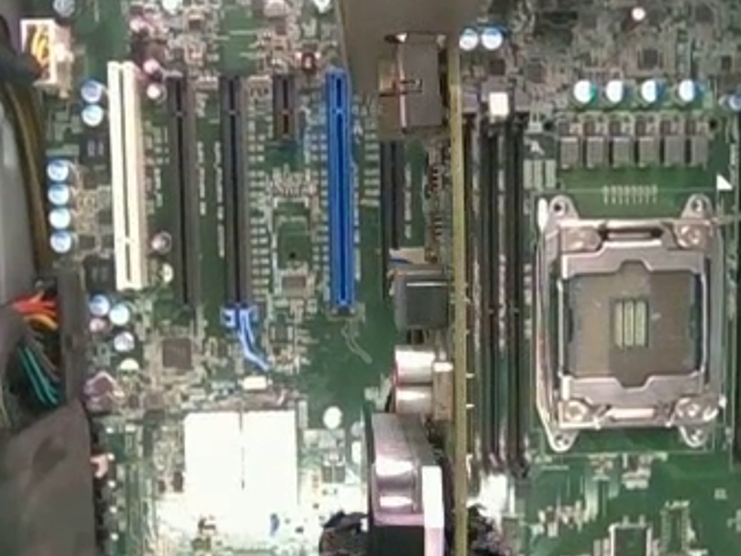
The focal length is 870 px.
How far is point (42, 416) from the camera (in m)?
0.29
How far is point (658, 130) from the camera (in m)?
0.34
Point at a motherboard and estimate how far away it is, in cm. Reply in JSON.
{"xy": [651, 115], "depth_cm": 34.4}
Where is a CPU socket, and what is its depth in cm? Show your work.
Pixel: (627, 319)
Endpoints: (628, 220), (628, 427)
Size in pixels = 427 - 220 = 207 px
True size ≈ 8.4 cm
Distance = focal length · true size / size in pixels = 870 · 8.4 / 207 = 35.3 cm
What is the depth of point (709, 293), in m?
0.35
